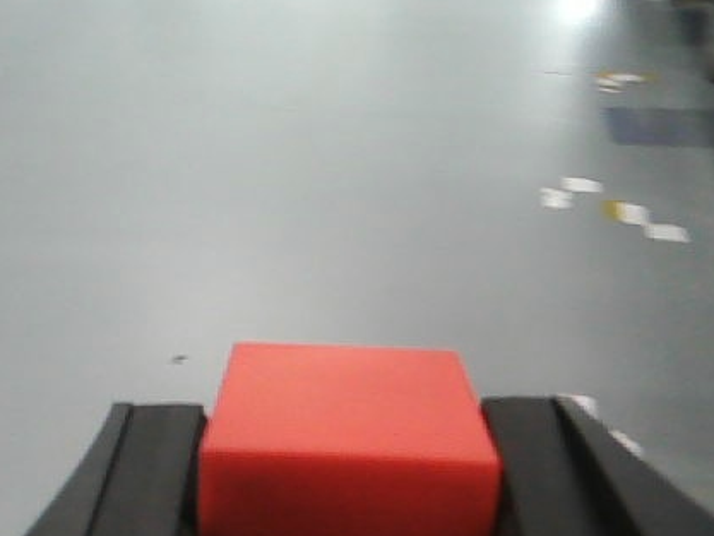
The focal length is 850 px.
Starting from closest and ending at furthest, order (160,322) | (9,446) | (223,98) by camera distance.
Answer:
(9,446), (160,322), (223,98)

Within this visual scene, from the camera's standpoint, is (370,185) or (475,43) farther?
(475,43)

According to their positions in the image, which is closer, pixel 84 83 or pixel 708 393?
pixel 708 393

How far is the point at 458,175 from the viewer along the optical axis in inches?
71.46

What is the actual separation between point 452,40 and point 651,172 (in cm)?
74.6

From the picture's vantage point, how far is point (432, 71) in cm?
218.2

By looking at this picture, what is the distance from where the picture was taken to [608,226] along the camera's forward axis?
1713mm

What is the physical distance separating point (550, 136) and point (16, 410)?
127.0cm

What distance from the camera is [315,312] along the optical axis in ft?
5.128

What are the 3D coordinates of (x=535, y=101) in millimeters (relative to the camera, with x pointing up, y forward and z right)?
(415, 2108, 443)

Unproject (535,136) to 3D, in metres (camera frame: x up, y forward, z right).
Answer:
(0.307, 1.965, 0.412)

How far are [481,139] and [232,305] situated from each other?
0.707 meters

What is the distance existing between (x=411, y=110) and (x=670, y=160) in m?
0.597

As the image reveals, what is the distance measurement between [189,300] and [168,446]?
1.528m

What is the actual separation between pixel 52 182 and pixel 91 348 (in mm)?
484

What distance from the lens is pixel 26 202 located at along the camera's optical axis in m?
1.756

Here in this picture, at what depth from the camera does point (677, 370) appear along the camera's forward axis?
1.415 meters

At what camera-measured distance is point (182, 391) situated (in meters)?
1.783

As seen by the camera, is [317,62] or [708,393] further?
[317,62]

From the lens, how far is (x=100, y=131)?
1.932 meters

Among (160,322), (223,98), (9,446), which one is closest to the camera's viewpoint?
(9,446)

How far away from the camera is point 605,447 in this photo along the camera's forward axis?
0.354ft

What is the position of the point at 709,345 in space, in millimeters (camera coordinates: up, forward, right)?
(-134, 1519, 617)
